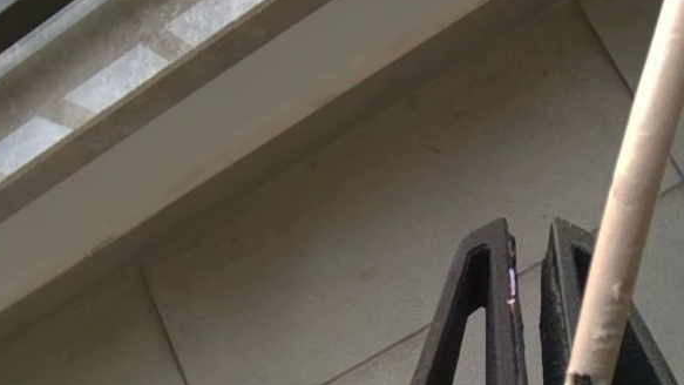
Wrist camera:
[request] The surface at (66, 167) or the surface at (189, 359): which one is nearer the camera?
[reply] the surface at (66, 167)
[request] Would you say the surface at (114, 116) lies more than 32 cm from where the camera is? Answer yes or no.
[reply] yes
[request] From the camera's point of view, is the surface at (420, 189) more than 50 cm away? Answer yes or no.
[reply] yes
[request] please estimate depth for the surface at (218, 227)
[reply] 95.9 cm
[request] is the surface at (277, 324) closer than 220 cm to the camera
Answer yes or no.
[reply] yes
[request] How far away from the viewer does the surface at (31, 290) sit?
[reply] 97.0 cm
